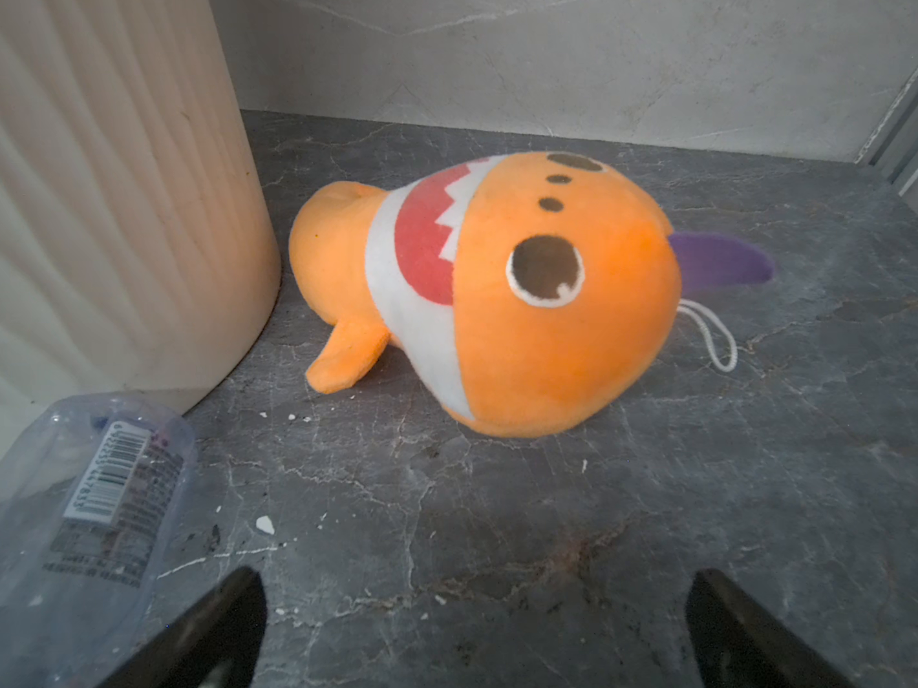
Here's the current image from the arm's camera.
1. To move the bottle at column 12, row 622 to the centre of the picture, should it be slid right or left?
right
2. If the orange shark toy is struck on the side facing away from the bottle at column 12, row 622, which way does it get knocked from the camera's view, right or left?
left
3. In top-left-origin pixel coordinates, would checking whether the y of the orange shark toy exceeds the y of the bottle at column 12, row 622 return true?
no
